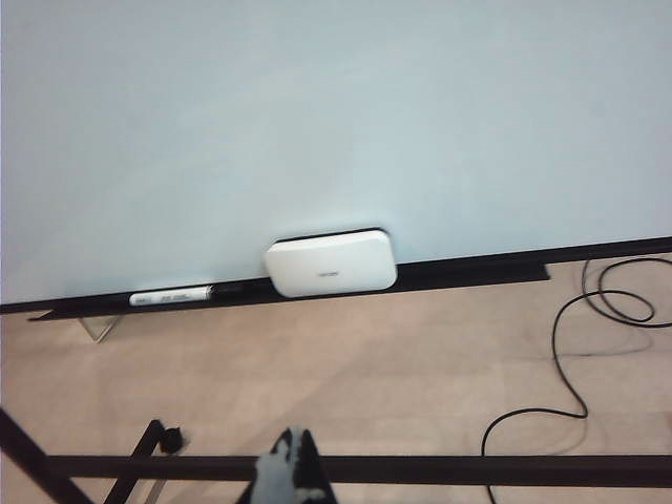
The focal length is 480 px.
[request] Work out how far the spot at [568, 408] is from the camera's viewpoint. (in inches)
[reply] 41 inches.
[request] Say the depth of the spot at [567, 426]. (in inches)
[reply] 40 inches.
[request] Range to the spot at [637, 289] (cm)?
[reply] 127 centimeters.
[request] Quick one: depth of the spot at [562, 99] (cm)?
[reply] 36 centimeters.
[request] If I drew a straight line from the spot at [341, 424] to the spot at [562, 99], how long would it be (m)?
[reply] 0.99 meters.
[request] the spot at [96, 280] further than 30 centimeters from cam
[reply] Yes.
